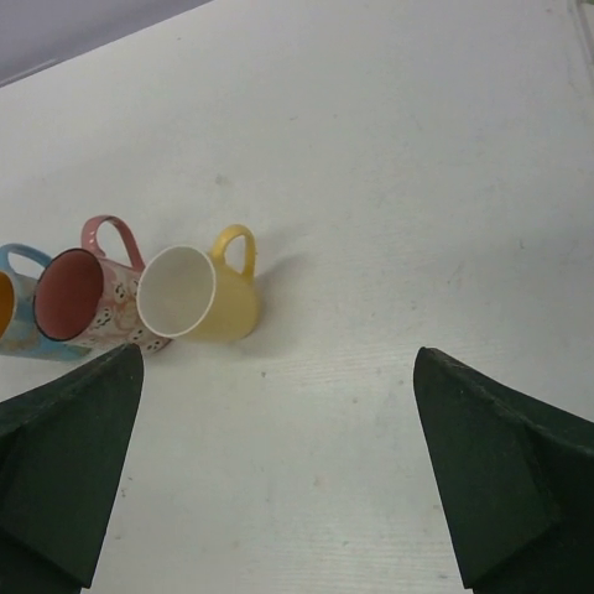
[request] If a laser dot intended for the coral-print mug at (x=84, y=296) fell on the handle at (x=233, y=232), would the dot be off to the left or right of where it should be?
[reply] right
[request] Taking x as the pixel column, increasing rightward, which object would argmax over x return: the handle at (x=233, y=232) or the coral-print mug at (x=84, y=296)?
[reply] the handle
